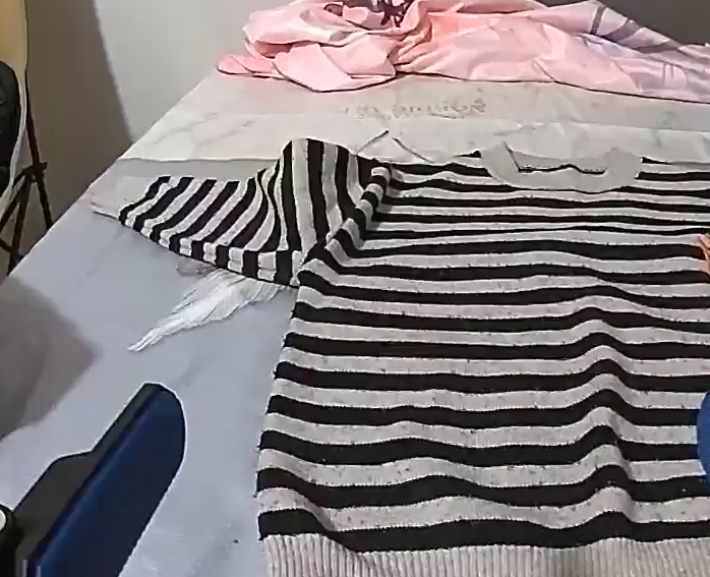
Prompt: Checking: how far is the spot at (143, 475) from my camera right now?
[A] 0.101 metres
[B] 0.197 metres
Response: [A]

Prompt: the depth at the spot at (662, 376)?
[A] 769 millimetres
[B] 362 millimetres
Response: [B]

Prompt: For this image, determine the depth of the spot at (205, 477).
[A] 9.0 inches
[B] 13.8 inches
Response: [B]

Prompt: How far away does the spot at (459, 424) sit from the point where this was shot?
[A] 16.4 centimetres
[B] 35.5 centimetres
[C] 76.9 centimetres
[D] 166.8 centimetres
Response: [B]

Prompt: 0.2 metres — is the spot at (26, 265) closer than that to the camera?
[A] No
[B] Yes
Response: [A]

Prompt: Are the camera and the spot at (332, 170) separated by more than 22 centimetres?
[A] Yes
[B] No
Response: [A]

